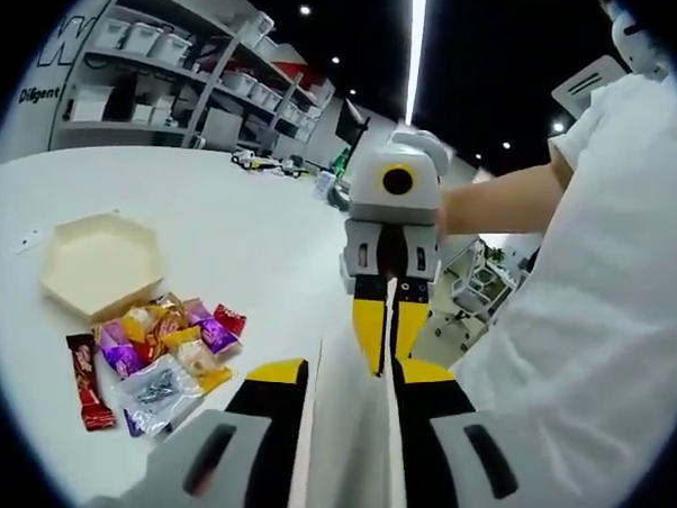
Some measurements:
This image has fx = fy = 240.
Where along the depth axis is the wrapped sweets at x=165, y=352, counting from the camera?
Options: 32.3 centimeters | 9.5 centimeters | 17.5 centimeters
17.5 centimeters
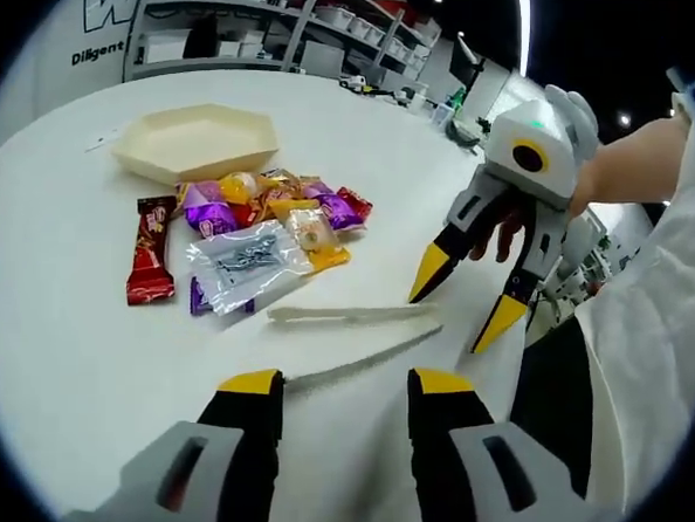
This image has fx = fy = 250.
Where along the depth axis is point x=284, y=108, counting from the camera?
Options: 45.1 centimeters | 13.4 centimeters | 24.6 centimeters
45.1 centimeters
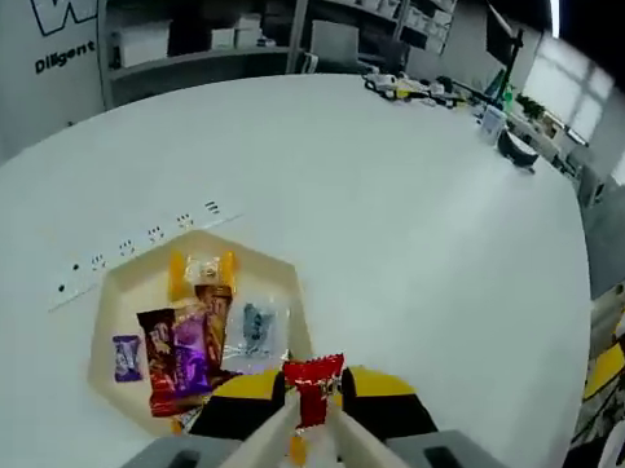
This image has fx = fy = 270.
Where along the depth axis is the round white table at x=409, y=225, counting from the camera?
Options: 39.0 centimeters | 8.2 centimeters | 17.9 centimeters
39.0 centimeters
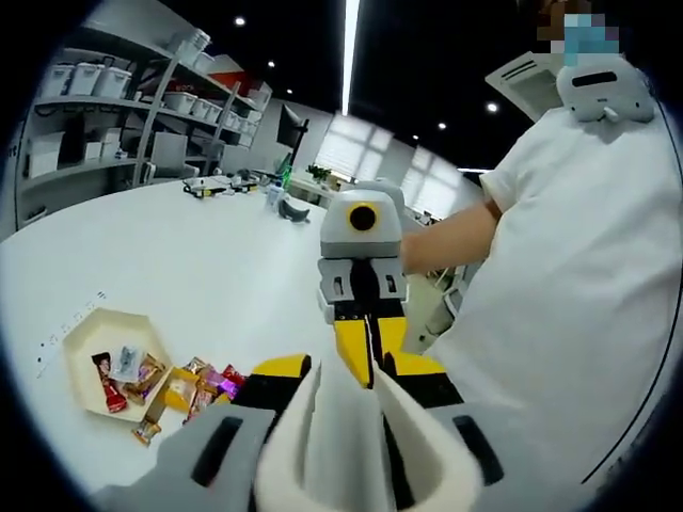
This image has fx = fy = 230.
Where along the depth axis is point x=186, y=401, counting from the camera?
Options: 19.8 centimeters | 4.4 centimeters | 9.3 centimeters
19.8 centimeters
